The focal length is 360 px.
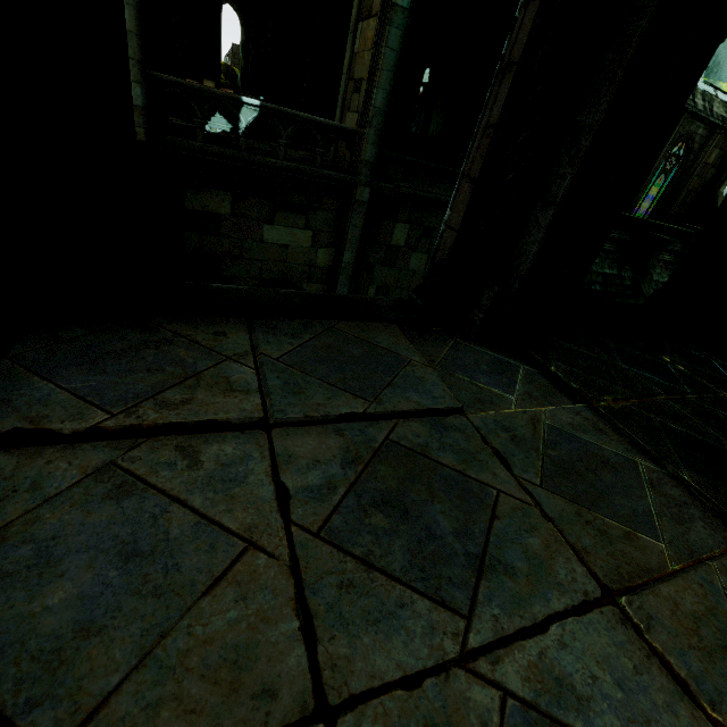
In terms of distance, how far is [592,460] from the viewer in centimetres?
181

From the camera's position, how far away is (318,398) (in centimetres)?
167

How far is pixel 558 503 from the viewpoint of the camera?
1509 millimetres

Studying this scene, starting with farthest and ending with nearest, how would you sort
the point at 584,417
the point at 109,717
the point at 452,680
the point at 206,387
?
1. the point at 584,417
2. the point at 206,387
3. the point at 452,680
4. the point at 109,717

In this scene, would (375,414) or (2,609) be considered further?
(375,414)

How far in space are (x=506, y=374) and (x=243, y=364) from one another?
1673 mm

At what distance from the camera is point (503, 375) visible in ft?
7.89

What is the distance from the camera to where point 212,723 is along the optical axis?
760 mm

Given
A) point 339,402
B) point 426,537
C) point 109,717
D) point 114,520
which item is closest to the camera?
point 109,717

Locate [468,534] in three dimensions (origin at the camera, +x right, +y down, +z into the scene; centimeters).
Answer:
(37, 60, 129)

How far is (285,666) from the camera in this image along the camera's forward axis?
2.84ft

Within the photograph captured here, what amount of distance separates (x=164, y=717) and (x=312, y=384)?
119 centimetres

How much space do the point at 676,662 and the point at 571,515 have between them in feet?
1.61

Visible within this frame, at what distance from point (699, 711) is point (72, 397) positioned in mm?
2175

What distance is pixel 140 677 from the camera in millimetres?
792

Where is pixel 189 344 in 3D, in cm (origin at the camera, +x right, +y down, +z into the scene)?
(-85, -9, 177)

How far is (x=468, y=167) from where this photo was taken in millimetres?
2939

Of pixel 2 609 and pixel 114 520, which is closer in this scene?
pixel 2 609

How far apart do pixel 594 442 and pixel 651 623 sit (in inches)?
38.0

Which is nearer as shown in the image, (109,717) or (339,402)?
(109,717)

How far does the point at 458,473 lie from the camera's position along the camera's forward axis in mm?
1524

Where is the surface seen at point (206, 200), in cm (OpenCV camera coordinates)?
(-432, -448, 998)

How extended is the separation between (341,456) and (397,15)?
1165 cm
